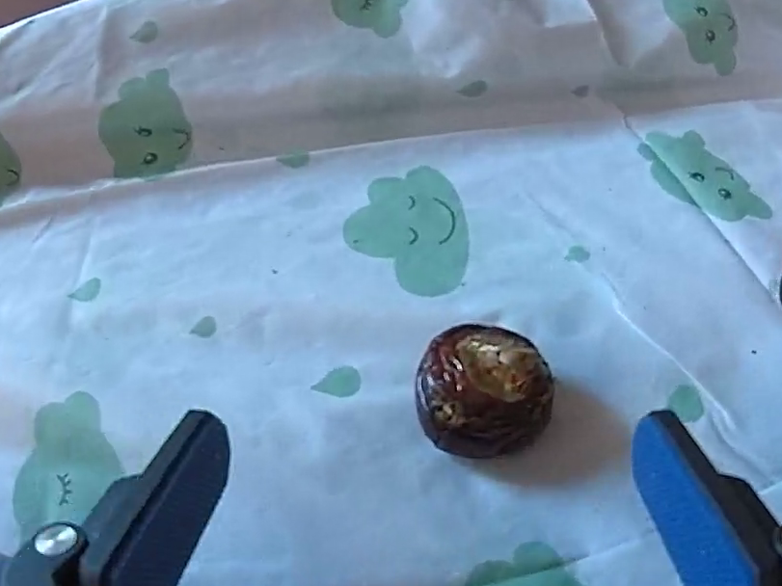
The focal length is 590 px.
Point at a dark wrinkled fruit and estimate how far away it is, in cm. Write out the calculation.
Pixel: (480, 386)
Edge pixels: (416, 390), (553, 390)
Apparent size = 553 - 416 = 137 px
Actual size ≈ 3.5 cm
Distance = focal length * actual size / apparent size = 590 * 3.5 / 137 = 15.1 cm
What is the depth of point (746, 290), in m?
0.183
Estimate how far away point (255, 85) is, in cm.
24.2
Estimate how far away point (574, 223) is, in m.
0.211
